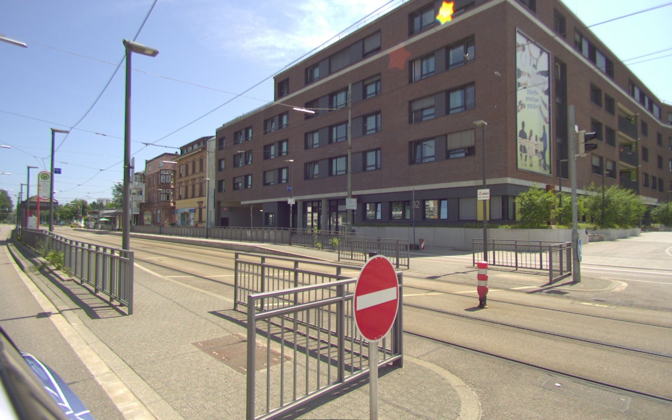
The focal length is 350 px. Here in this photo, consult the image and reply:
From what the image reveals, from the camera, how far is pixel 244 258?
52.7 ft

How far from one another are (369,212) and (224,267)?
57.6 ft

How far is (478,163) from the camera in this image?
70.2ft

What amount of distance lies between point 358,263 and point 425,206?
41.6ft

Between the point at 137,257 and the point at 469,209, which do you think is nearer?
the point at 137,257

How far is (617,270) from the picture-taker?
12.0m

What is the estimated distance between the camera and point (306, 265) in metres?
13.1

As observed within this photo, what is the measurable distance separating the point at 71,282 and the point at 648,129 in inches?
2176

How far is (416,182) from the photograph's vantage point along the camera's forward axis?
24686 mm

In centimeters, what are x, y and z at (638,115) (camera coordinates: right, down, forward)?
(3384, -996, 3844)

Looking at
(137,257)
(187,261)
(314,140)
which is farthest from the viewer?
(314,140)

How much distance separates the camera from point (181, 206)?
5971 cm

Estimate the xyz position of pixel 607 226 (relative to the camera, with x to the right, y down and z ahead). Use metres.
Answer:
(19.69, 1.21, 24.85)

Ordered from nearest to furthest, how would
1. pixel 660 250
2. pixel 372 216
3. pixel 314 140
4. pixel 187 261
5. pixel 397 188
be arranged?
pixel 187 261, pixel 660 250, pixel 397 188, pixel 372 216, pixel 314 140

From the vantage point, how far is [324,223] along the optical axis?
107 feet

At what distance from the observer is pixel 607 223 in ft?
84.2

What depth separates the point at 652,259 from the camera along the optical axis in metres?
14.7

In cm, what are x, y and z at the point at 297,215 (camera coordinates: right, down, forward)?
(-371, 68, 3872)

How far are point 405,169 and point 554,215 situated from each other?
9825 millimetres

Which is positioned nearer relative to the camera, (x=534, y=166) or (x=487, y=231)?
(x=487, y=231)

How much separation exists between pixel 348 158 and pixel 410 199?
7.92 meters

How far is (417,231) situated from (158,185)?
6218 cm

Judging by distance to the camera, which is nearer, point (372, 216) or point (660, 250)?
point (660, 250)
